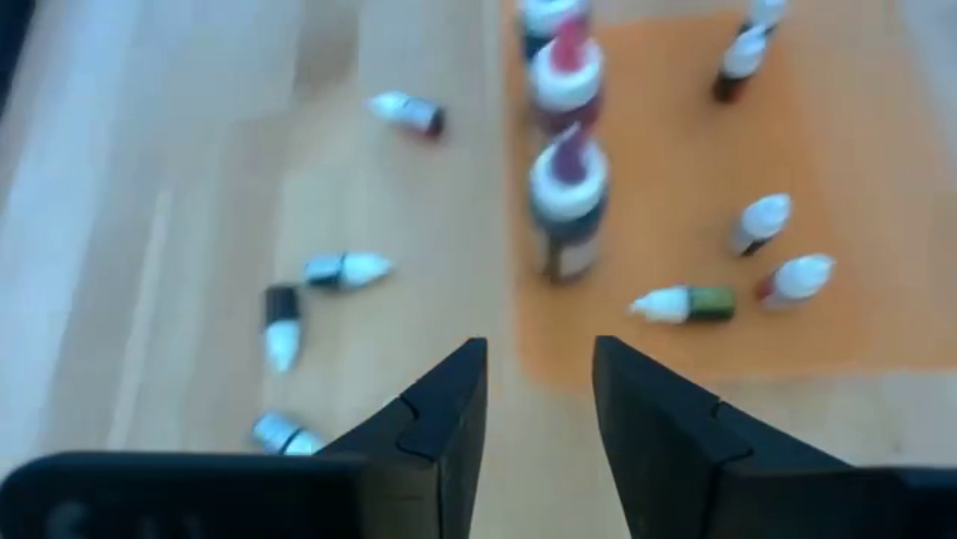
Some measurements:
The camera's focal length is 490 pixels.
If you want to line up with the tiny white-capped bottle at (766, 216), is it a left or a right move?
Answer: Right
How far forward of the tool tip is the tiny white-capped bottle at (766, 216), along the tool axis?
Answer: About 5.1 inches
